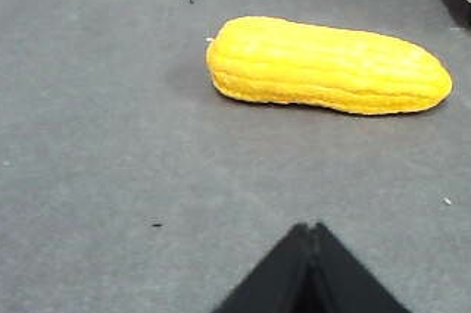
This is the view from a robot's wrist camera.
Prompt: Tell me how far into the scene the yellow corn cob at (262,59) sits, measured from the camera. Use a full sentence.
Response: In camera coordinates, the yellow corn cob at (262,59) has a depth of 35.5cm.

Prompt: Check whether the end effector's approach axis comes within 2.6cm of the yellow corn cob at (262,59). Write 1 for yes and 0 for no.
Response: 0

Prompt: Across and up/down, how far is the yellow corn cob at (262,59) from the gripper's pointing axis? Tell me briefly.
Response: The gripper should go 2.5cm left and 2.7cm down.

